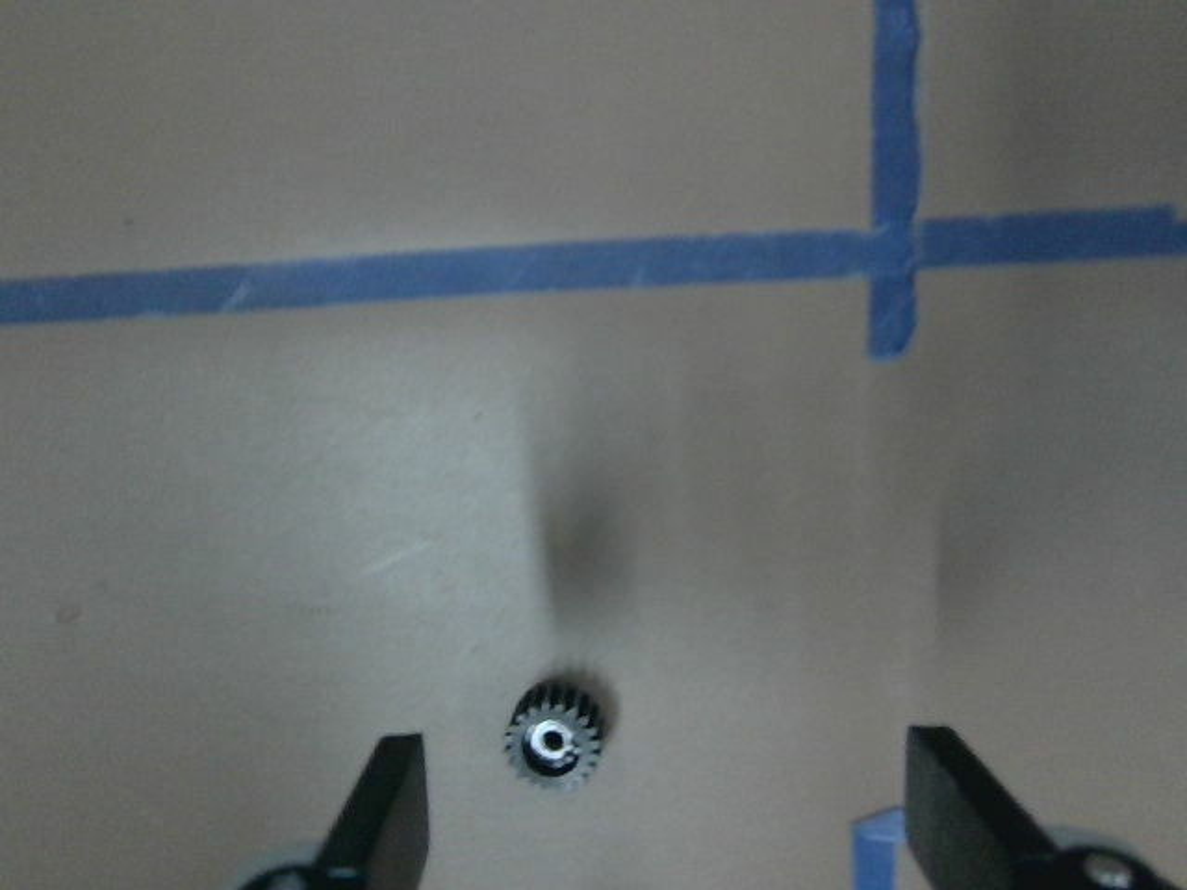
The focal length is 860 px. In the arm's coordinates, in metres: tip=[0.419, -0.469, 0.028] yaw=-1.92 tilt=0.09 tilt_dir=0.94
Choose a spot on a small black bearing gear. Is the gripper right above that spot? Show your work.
Small black bearing gear: at (553, 733)
Spot straight below the gripper: (663, 686)
Error right in the picture ≈ -0.025 m
Error up in the picture ≈ -0.010 m
Picture right, in the arm's axes = (cos(yaw), sin(yaw)) = (cos(-1.92), sin(-1.92)) = (-0.342, -0.940)
Picture up, in the arm's axes = (-sin(yaw), cos(yaw)) = (0.940, -0.342)
Move = error right × picture right + error up × picture up = -0.025 × (-0.342, -0.940) + (-0.010) × (0.940, -0.342) = (-0.001, 0.027) m
Goal = tip + move = (0.419, -0.469) + (-0.001, 0.027) = (0.418, -0.442) m
Distance to move = √((-0.001)² + 0.027²) = 0.027 m
Lined up (within 0.02 m)? 0.027 ≥ 0.02, so no
